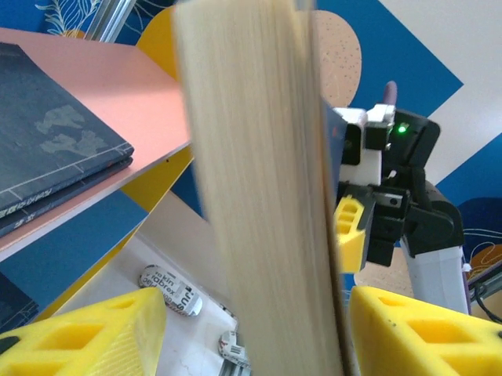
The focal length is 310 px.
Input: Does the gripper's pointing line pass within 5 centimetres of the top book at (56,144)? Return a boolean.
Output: false
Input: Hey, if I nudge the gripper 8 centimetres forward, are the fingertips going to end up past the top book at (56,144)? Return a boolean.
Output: false
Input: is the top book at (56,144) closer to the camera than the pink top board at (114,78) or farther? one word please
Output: closer
